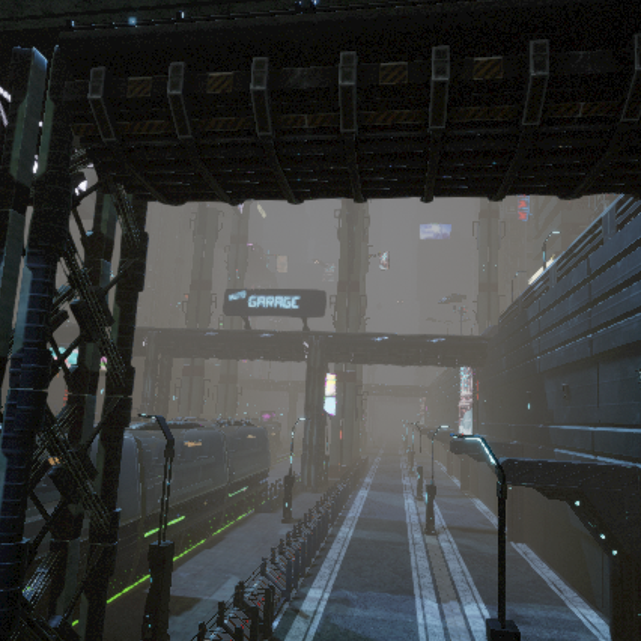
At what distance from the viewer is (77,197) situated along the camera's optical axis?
8797mm

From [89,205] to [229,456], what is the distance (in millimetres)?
37535

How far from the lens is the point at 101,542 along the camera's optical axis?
9.50 meters

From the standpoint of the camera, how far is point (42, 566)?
30.7 feet

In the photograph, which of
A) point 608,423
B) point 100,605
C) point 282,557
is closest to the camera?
point 100,605

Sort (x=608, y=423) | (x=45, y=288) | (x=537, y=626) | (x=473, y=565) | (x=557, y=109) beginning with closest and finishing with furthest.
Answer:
(x=557, y=109) → (x=45, y=288) → (x=537, y=626) → (x=608, y=423) → (x=473, y=565)

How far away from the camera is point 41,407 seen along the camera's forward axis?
301 inches

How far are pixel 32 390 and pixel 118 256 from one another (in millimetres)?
62253

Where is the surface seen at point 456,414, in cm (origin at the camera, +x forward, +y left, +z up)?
(5309, -1526, -1063)

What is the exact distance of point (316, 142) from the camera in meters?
8.05

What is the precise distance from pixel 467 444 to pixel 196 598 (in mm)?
15485

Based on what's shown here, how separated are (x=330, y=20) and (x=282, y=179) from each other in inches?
100

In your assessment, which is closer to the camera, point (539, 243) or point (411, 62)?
point (411, 62)

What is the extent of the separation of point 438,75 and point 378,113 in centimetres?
97

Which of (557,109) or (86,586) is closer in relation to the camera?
(557,109)

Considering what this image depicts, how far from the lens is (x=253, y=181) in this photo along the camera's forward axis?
9.33 meters

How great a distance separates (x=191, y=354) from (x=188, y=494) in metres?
19.7

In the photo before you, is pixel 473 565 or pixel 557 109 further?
pixel 473 565

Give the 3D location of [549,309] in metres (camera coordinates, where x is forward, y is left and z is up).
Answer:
(21.54, -10.29, 0.45)

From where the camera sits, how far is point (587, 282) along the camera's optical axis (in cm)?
1733

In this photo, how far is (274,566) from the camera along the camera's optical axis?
51.9 feet

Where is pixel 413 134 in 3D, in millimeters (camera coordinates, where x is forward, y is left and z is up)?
(7703, -1448, 2870)

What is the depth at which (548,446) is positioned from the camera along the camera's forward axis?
2091cm
